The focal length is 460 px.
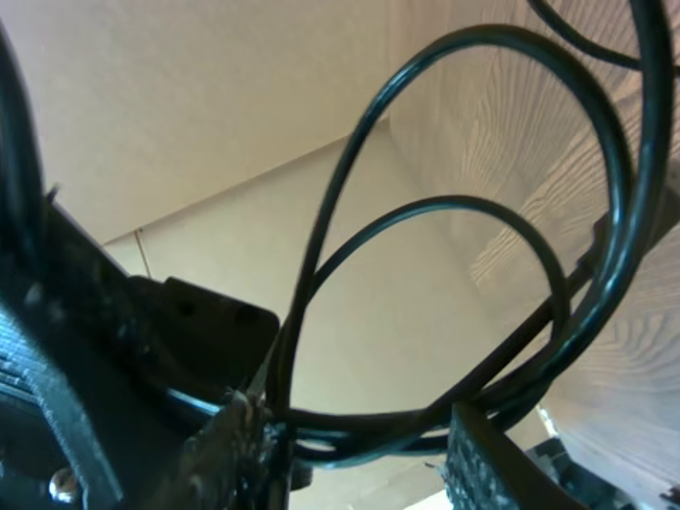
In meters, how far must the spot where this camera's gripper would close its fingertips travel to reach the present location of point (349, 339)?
0.922

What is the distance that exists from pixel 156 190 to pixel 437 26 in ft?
2.050

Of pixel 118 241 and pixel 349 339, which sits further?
pixel 118 241

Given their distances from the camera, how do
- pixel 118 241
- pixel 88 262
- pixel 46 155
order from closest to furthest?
1. pixel 88 262
2. pixel 46 155
3. pixel 118 241

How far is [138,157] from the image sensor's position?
79.6cm

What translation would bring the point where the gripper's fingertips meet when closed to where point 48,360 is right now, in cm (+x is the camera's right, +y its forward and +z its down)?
(-5.4, -1.5, -1.6)

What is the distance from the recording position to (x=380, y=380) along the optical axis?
3.208 ft

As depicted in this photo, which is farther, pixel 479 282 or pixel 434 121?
pixel 479 282

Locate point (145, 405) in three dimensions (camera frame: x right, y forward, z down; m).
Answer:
(-0.040, 0.096, 0.031)

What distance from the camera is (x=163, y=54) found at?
60.8cm

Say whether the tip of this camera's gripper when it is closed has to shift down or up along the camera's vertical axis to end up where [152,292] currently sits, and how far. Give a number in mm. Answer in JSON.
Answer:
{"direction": "up", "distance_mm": 21}

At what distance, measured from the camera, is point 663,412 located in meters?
0.450

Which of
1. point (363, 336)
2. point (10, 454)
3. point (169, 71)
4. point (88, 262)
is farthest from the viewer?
point (363, 336)

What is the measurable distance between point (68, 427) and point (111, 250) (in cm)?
115.7

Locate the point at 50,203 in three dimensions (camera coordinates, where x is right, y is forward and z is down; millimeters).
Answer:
(-47, 77, -8)

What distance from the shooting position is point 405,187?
1.051 m

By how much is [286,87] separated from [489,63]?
407mm

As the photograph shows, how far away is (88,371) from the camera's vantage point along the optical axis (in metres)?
0.085

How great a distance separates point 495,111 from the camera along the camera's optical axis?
0.501 m

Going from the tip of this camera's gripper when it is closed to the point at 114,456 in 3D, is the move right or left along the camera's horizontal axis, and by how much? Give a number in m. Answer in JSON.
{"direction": "left", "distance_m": 0.048}

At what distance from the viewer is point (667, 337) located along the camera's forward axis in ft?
1.263

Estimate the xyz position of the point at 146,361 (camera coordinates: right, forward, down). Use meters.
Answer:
(-0.040, 0.098, 0.022)

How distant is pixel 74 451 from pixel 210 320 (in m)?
0.064

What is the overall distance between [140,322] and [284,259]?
97.2 cm

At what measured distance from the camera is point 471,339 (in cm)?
97.0

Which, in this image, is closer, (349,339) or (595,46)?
(595,46)

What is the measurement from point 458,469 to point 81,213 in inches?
37.36
